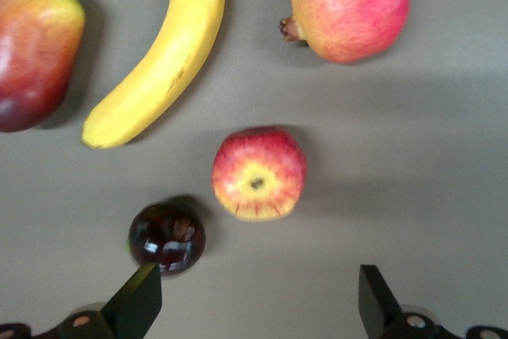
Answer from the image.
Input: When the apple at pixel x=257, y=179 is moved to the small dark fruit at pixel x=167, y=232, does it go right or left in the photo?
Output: left
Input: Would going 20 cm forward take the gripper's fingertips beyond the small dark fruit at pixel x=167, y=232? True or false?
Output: true
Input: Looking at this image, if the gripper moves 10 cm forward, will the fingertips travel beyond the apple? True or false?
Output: true
